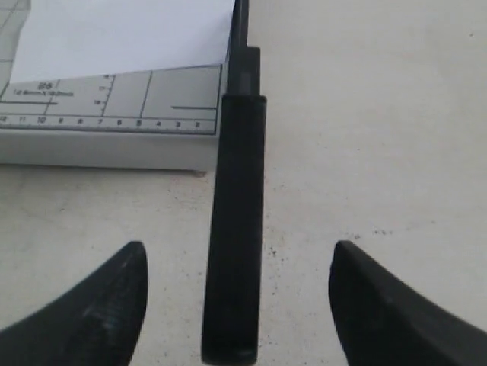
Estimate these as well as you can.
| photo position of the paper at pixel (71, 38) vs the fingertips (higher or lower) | higher |
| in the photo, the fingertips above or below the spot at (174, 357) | above |
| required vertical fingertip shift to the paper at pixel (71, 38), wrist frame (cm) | 6 up |
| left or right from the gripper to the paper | left |
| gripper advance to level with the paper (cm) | 15 |
